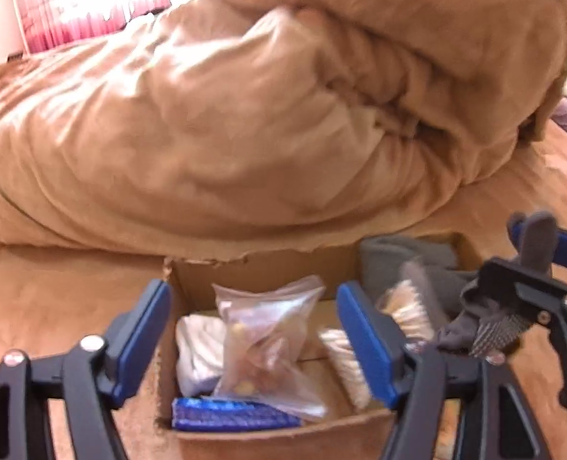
Input: ok so the surface at (411, 49) and the surface at (56, 27), which one is further away from the camera in this shot
Output: The surface at (56, 27)
Input: what depth is the surface at (5, 193) at
Output: 231 millimeters
Input: What's the range from the camera to the surface at (443, 151)?
Output: 323 millimeters
Input: Using depth, how far is the surface at (468, 339) from the surface at (127, 420)?
Output: 249 millimeters
Input: what depth is the surface at (127, 420) at
Output: 173 millimeters
Input: Determine whether the surface at (468, 339) or the surface at (266, 257) is closer to the camera.
Output: The surface at (468, 339)
Input: how far apart the surface at (56, 27) and the surface at (5, 193)
Output: 2554 millimeters
